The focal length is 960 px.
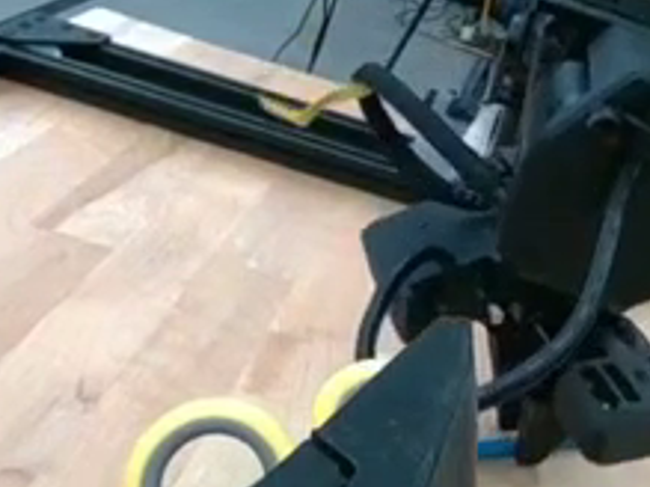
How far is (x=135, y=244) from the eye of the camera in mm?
540

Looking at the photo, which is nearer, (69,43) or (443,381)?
(443,381)

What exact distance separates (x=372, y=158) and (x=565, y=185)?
0.38m

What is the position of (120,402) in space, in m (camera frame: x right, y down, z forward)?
(-0.084, 0.067, 0.433)

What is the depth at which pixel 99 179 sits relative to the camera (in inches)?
23.30

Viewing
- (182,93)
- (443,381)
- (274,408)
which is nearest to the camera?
(443,381)

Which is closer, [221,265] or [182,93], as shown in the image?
[221,265]

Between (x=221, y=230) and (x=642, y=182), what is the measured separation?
1.095 feet

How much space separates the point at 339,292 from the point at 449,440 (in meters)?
0.46

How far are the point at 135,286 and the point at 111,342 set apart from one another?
47 mm

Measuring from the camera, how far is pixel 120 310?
488 millimetres

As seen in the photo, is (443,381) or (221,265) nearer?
(443,381)

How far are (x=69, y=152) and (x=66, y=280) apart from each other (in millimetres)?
137

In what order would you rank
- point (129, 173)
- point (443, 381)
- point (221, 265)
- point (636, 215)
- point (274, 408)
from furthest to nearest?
point (129, 173) > point (221, 265) > point (274, 408) > point (636, 215) > point (443, 381)

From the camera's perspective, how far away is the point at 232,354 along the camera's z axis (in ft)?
1.56

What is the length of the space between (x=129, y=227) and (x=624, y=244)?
0.33m

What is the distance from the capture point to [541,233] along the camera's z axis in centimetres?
29.3

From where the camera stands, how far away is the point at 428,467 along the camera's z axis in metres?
0.07

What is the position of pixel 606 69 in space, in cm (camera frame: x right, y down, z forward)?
(9.1, -5.6, 29.7)

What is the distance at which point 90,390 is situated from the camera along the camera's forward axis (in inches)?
17.18

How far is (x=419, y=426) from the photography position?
0.253 ft

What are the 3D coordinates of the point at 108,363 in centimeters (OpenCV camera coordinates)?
(-9.4, 5.3, 45.4)

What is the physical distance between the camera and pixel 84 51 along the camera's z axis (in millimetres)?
710
